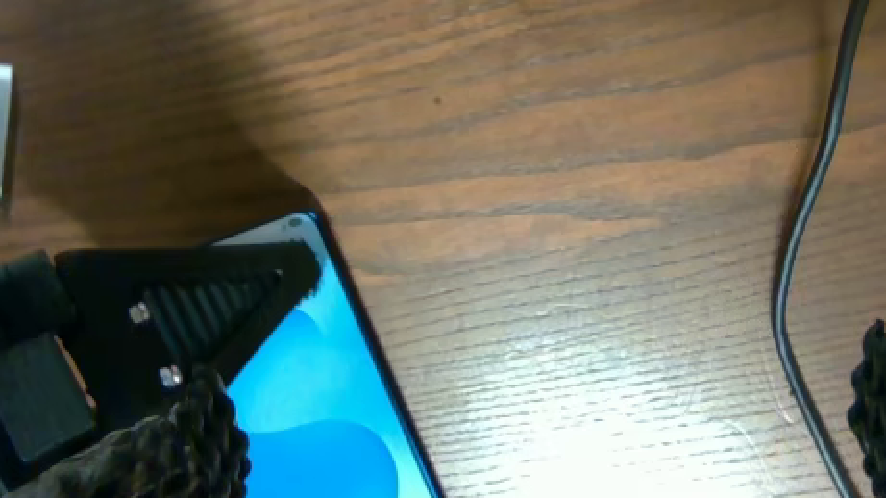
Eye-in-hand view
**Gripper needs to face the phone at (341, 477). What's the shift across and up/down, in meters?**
0.074 meters left, 0.137 meters down

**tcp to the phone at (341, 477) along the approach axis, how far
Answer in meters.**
roughly 0.106 meters

